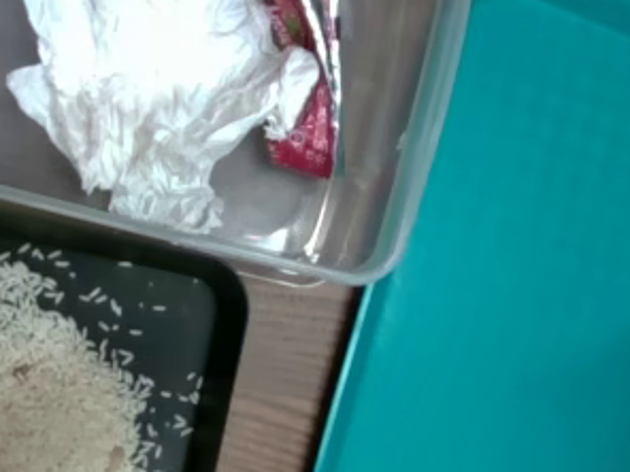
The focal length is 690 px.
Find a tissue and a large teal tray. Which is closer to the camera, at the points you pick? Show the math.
Tissue: pixel (160, 79), depth ≈ 32.7 cm
Large teal tray: pixel (605, 326), depth ≈ 40.3 cm
Depths: 32.7 < 40.3
Closer to the camera: tissue
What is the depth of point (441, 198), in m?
0.39
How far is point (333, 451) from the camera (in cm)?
37.1
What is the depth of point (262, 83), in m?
0.32
